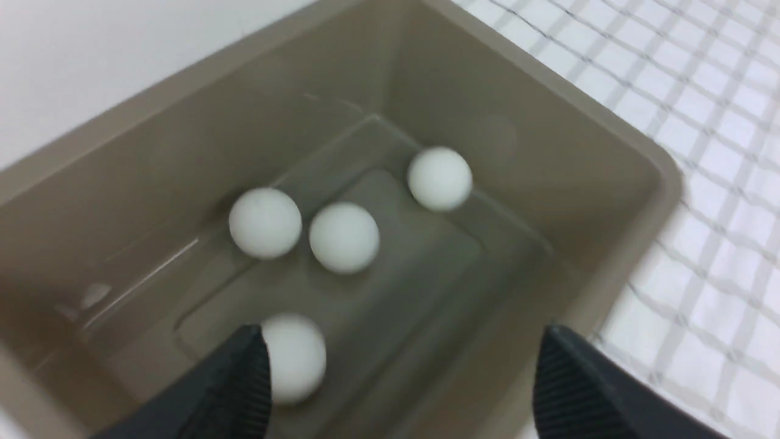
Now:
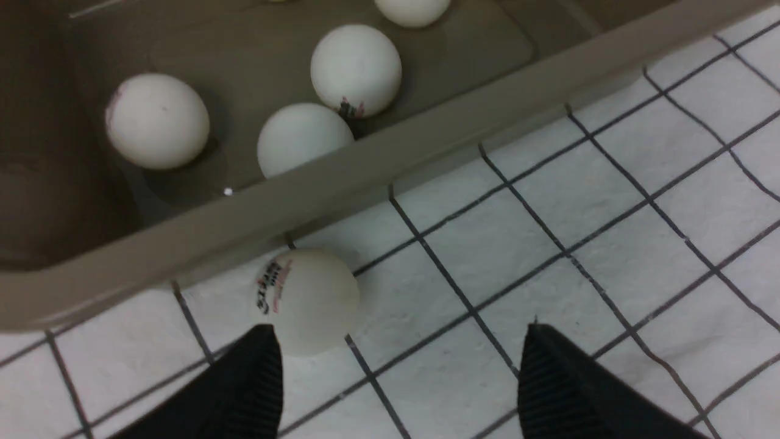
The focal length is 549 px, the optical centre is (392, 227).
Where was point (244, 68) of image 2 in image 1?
[250, 294]
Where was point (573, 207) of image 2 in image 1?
hidden
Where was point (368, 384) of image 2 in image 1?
out of view
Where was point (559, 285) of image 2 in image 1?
hidden
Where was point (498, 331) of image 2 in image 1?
out of view
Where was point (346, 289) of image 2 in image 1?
out of view
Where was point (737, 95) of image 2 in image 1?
hidden
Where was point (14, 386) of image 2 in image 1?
out of view
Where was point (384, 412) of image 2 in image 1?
out of view
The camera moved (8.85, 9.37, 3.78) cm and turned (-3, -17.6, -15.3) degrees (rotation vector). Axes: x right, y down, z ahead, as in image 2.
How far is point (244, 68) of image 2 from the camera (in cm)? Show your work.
Match in image 1: (250, 294)
Lens distortion: small
Corrected for the turn = (250, 294) rotated by (3, 17.6, 15.3) degrees = (412, 247)
Shift in y = 247 - 68 = 179 px
Pixels from centre = 247 - 227 = 20 px
Depth = (focal length × move down - pixels from centre × move ahead) / shift = (549 × 9.37 - 20 × 3.78) / 179 = (5144.13 - 75.6) / 179 = 5068.53 / 179 = 28.3 cm
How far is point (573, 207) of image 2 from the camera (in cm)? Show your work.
Match in image 1: hidden, so can't triangulate
Depth by eye ≈ 25.7 cm
